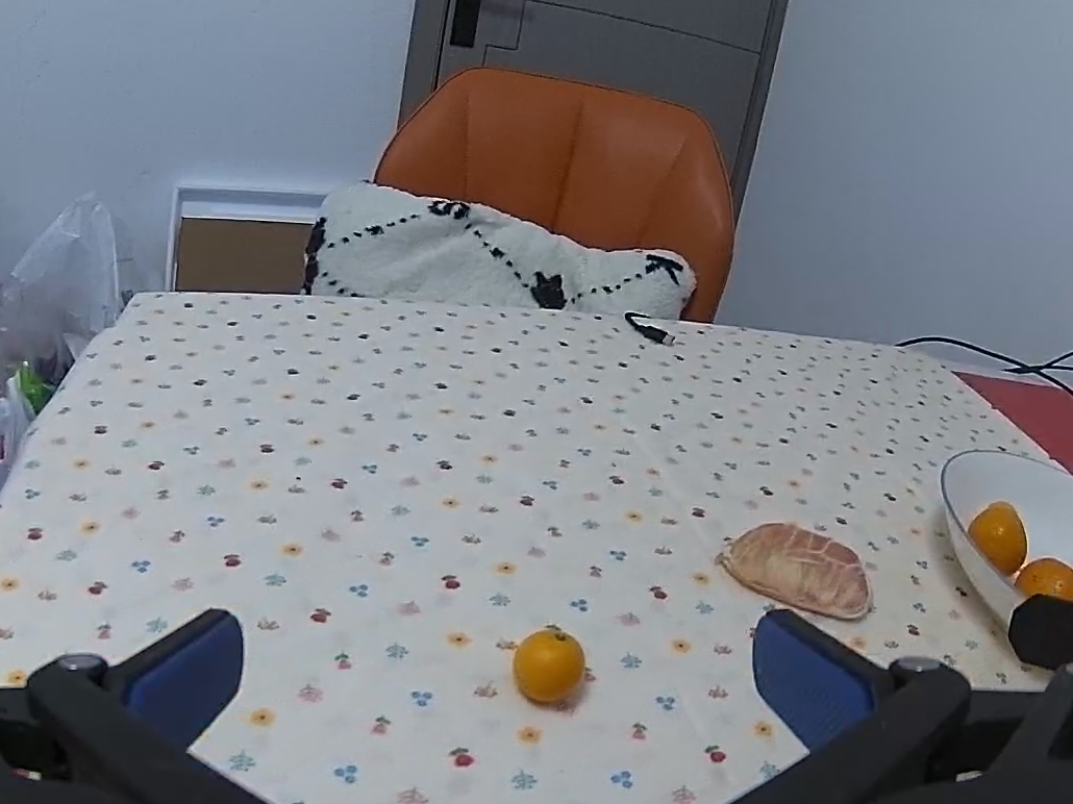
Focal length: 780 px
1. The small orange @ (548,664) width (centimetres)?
Around 2.6 centimetres.
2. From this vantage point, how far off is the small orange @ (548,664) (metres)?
Around 0.257 metres.
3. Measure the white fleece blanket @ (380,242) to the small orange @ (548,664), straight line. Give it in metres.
Around 0.733 metres.
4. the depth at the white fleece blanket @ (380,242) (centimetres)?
Around 90.3 centimetres.
